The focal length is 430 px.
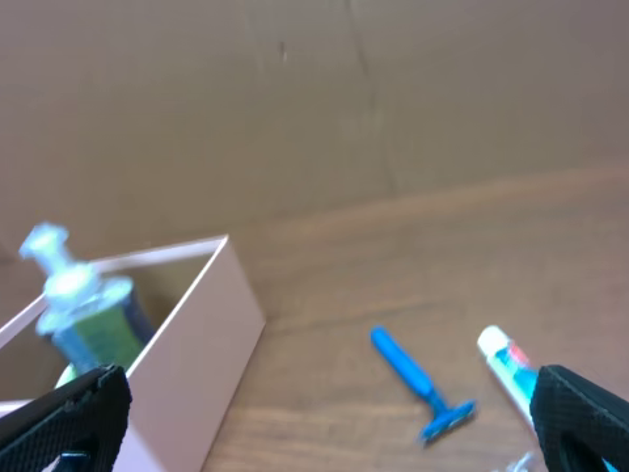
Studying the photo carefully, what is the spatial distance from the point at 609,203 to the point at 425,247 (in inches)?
8.00

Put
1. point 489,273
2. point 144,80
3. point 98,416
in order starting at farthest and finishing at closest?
point 144,80 → point 489,273 → point 98,416

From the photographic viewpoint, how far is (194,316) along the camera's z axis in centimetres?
32.7

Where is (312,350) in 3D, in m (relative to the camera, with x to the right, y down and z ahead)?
(-0.001, 0.104, 0.386)

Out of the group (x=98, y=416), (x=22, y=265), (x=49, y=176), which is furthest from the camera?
(x=22, y=265)

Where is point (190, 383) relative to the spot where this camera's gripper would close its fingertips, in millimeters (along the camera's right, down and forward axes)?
(-92, 73, 216)

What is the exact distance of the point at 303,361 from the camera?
37.7 centimetres

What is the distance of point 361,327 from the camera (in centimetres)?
39.5

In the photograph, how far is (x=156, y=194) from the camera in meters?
0.727

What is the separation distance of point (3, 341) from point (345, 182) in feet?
1.463

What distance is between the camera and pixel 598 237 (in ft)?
1.328

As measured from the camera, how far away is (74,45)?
62.5 cm

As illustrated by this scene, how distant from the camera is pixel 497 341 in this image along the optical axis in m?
0.303

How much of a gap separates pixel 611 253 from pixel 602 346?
0.407 ft

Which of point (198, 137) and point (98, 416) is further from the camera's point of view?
point (198, 137)

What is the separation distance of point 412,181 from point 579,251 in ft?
0.852

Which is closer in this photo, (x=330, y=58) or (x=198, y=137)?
(x=330, y=58)

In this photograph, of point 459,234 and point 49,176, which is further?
point 49,176

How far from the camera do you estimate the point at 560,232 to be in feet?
1.409

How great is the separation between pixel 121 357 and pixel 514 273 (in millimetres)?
370

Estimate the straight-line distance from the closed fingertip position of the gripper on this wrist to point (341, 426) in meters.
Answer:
0.235

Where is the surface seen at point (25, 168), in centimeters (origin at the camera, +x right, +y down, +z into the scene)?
(-51.5, -12.1, 76.5)

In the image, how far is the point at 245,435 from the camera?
12.70 inches

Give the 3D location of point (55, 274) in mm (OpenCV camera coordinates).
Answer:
(-215, 32, 357)

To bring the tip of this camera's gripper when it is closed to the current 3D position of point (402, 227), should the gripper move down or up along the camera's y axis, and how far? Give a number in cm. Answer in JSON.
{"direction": "up", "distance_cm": 4.5}

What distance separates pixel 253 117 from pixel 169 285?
0.951 feet

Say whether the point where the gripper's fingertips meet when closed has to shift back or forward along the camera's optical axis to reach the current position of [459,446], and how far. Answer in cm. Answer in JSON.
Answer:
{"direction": "forward", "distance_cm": 17.0}
